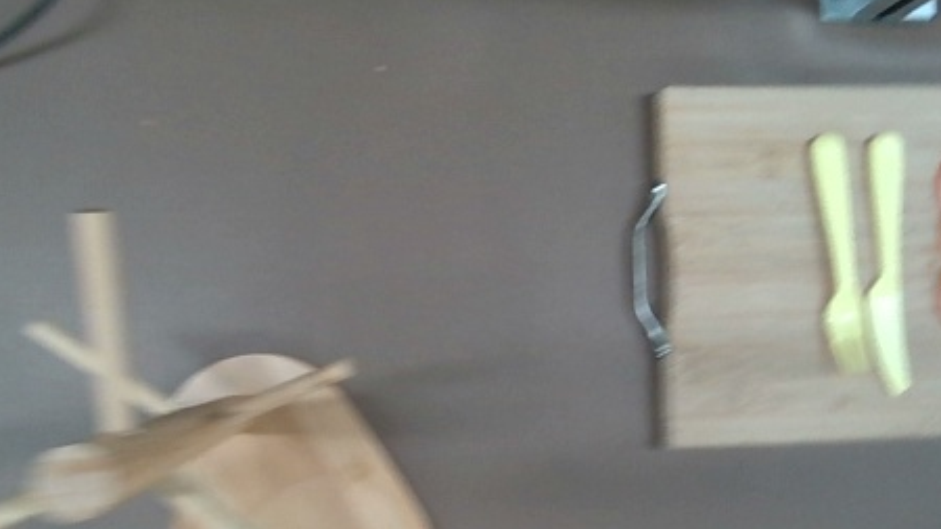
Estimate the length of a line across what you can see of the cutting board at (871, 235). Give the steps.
Real size ~ 23.5 cm
Edge pixels: (870, 89), (873, 438)
Apparent size = sqrt((873 - 870)**2 + (438 - 89)**2) = 349 px
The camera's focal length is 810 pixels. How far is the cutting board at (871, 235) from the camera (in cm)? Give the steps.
Depth = focal length * real size / apparent size = 810 * 23.5 / 349 = 54.5 cm
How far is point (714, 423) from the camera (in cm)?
53.9
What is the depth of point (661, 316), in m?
0.545
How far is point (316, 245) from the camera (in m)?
0.535
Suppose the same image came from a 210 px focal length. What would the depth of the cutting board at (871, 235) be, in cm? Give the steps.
Depth = focal length * real size / apparent size = 210 * 23.5 / 349 = 14.1 cm
